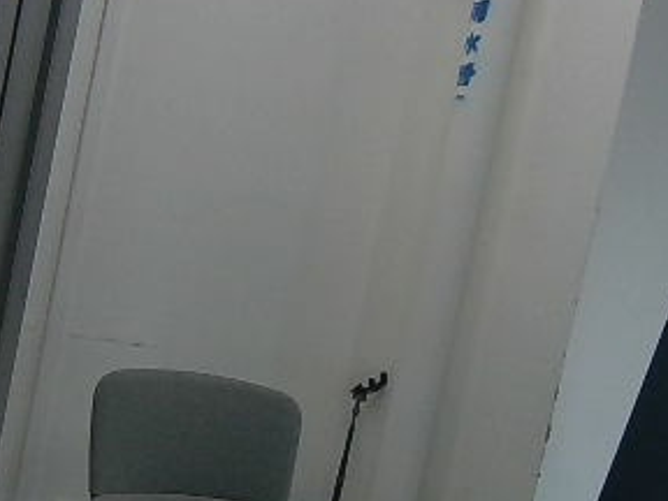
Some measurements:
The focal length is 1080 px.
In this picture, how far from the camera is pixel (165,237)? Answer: Approximately 270 cm.
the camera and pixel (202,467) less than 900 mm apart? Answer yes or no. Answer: No.
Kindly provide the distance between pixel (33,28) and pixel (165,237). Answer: Approximately 216 cm.
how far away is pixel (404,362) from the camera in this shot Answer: Approximately 272 cm.
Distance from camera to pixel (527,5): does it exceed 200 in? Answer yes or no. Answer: No.
